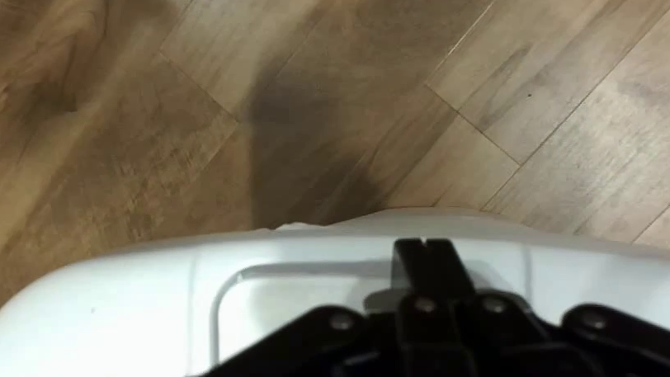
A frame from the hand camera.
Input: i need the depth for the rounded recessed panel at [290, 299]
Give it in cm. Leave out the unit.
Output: 18.3
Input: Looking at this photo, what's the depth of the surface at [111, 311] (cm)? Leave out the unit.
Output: 19.3
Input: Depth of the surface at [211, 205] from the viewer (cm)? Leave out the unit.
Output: 80.9
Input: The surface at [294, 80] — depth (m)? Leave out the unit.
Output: 0.779
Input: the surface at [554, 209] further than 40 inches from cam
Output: No.
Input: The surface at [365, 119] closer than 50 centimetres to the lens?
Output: No.
